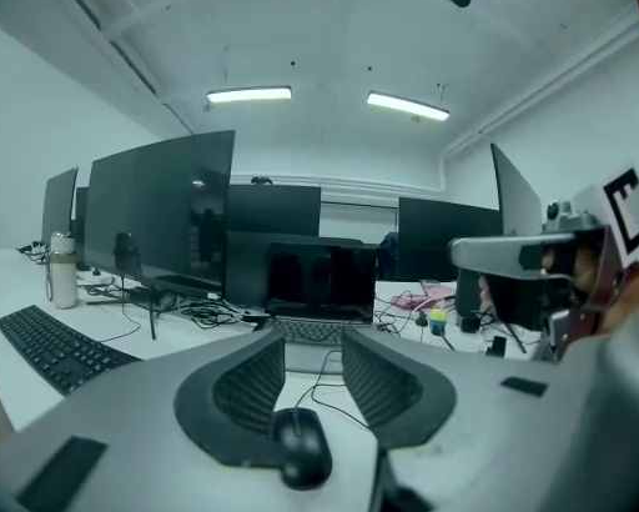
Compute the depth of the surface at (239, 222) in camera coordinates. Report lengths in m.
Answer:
0.748
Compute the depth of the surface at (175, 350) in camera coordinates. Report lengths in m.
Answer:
0.311
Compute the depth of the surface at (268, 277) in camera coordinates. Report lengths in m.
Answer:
0.532
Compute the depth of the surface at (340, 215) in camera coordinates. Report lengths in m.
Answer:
3.585
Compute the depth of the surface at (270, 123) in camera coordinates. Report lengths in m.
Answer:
3.104
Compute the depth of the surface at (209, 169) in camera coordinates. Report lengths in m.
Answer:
0.335
